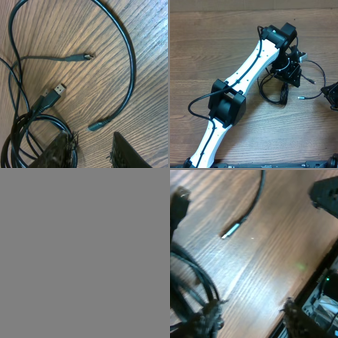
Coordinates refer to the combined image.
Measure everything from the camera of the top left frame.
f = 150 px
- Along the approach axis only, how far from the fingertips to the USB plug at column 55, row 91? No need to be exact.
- 12 centimeters
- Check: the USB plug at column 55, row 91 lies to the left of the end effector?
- Yes
